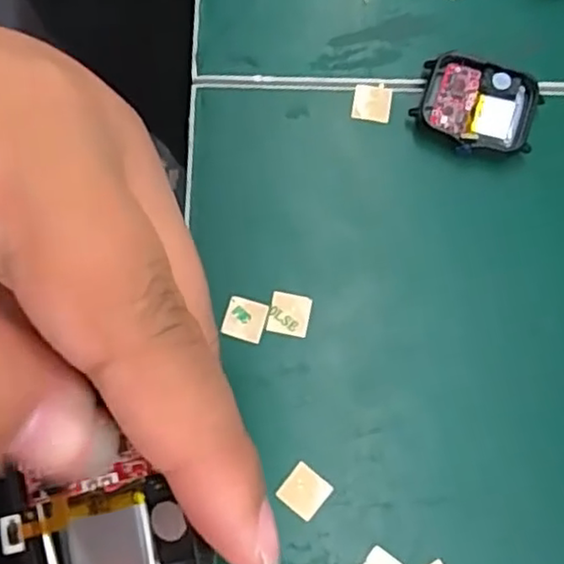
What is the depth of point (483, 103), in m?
0.263
